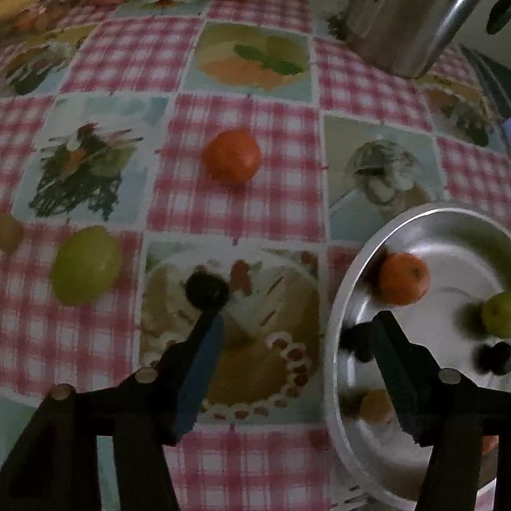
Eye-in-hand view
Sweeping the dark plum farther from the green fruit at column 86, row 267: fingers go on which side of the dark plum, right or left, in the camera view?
left

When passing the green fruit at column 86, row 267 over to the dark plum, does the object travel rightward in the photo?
yes

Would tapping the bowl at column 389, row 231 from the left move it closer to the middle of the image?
no

